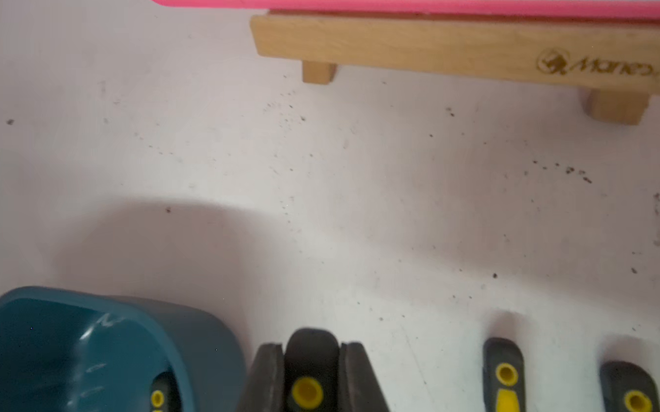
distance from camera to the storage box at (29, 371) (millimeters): 219
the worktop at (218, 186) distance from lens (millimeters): 230
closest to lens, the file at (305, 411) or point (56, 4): file at (305, 411)
